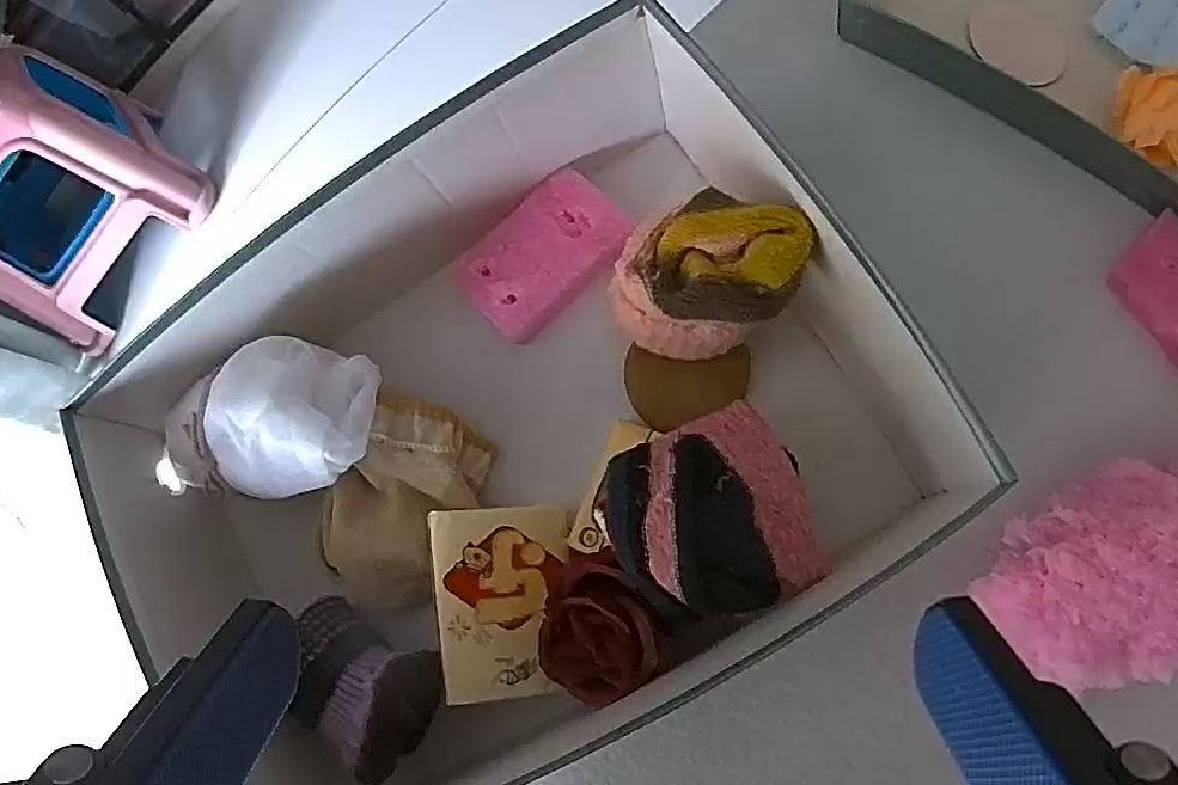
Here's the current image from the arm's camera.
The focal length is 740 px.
Which is nearer to the camera, would you say: the pink sponge near [533, 263] or the fluffy pink mitt near [1137, 575]?
the fluffy pink mitt

real length of the pink sponge near [533, 263]?
67 mm

